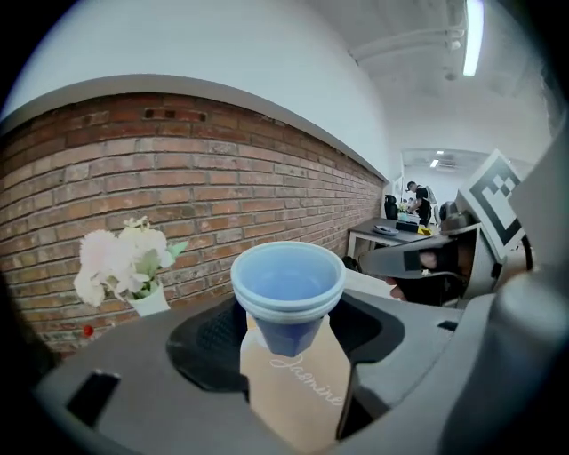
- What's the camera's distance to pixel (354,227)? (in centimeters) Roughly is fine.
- In this image, the depth of pixel (354,227) is roughly 137 cm.
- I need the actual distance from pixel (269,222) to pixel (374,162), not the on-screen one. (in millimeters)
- The 3D distance between pixel (269,222) and pixel (374,162) comes to 1411 mm.
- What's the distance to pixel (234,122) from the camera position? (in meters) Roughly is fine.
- The distance from the camera to pixel (234,122) is 0.45 m.
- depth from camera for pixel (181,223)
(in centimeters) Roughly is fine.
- In camera coordinates, pixel (181,223) has a depth of 40 cm.
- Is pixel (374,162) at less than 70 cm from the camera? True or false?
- false
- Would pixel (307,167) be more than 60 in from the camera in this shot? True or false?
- false
